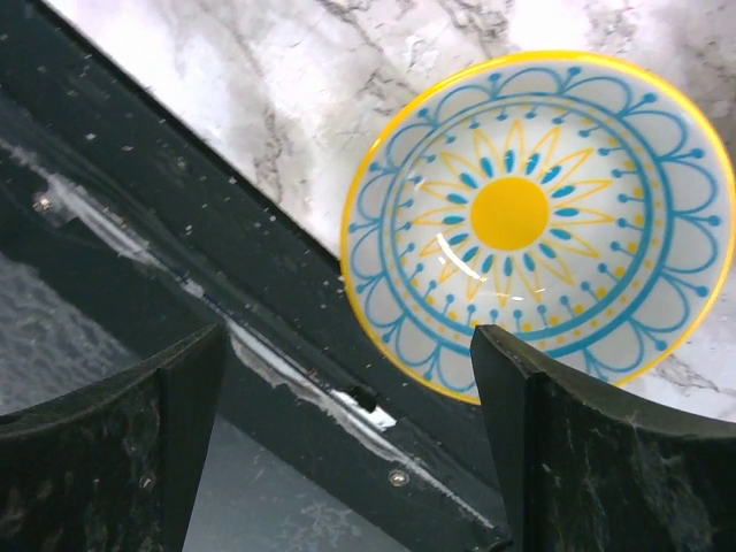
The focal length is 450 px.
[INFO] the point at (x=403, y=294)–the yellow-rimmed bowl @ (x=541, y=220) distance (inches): 2.5
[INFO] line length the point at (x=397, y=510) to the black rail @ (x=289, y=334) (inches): 5.4
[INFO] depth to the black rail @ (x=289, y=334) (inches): 9.3
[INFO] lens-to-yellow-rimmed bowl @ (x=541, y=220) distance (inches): 7.2
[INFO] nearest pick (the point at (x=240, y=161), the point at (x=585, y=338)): point at (x=585, y=338)
